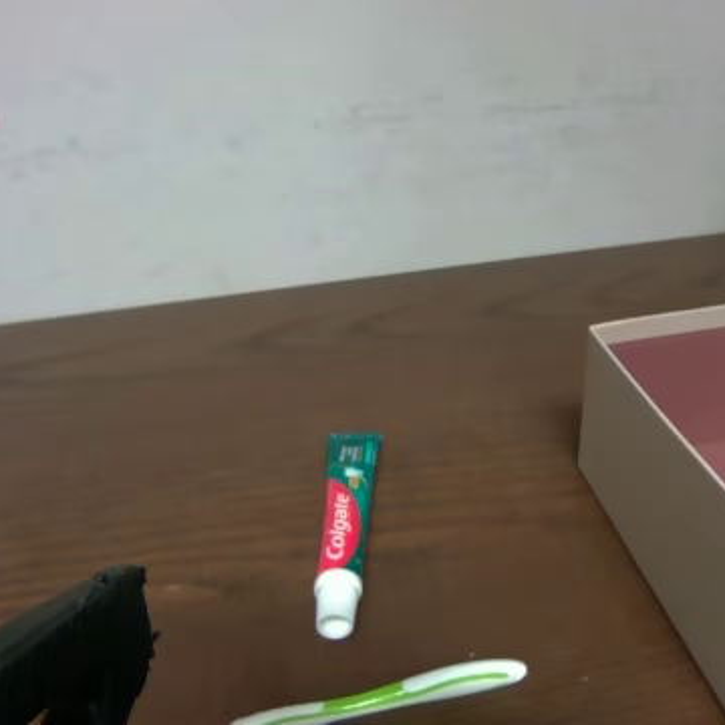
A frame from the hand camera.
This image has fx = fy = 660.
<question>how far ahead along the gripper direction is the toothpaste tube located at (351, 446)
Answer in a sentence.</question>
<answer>Along the tool axis, the toothpaste tube located at (351, 446) sits beyond the tool tip by 25.5 centimetres.</answer>
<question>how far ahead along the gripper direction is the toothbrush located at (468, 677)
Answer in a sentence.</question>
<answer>Along the tool axis, the toothbrush located at (468, 677) sits beyond the tool tip by 10.7 centimetres.</answer>
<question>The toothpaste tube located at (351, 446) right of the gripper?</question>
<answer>nope</answer>
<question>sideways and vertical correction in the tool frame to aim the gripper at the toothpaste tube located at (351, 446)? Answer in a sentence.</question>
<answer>The alignment correction needed for the toothpaste tube located at (351, 446) in the gripper's frame is 5.8 centimetres to the left and 14.1 centimetres down.</answer>
